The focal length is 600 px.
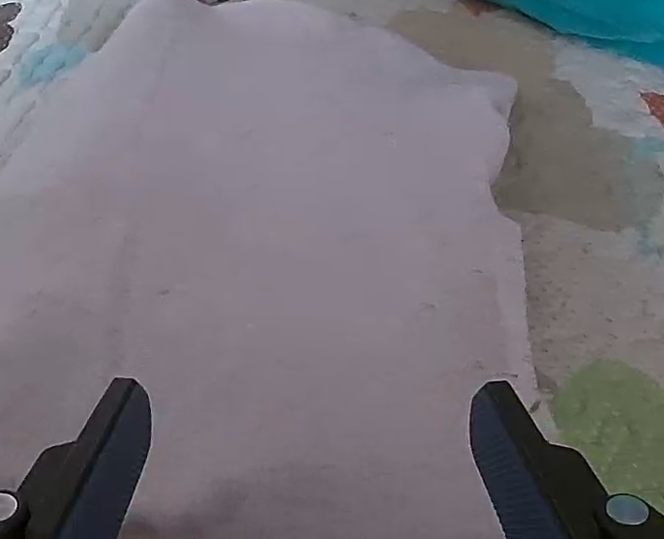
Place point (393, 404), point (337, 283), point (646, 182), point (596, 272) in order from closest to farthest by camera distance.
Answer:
point (393, 404)
point (337, 283)
point (596, 272)
point (646, 182)

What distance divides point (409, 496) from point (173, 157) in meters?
0.155

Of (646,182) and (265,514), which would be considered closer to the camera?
(265,514)

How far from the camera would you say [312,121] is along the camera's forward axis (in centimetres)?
24.9

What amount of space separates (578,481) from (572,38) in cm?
37.1

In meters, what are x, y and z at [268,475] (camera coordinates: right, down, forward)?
(-0.017, 0.056, 0.153)

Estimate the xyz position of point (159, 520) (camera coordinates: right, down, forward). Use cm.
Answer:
(-4.6, 6.9, 14.8)

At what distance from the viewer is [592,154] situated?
0.305 meters

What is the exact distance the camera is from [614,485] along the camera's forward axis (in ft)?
0.605

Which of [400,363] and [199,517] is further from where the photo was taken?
[400,363]

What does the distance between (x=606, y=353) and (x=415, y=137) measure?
0.120 meters

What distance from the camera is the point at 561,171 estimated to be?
0.967 feet

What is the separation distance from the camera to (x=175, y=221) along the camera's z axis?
0.207 meters

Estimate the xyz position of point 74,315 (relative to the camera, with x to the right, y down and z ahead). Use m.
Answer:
(-0.081, 0.015, 0.175)

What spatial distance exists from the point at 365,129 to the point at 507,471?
0.181 metres

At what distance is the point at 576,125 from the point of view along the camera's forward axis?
0.319 metres

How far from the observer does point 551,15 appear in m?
0.356

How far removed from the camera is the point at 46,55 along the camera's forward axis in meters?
0.353

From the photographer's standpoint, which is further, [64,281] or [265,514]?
[64,281]

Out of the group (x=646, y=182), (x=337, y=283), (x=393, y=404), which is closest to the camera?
(x=393, y=404)

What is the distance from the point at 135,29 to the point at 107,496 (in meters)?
0.285

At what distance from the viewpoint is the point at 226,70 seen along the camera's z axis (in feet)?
0.904

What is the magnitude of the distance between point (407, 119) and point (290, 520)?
0.571ft
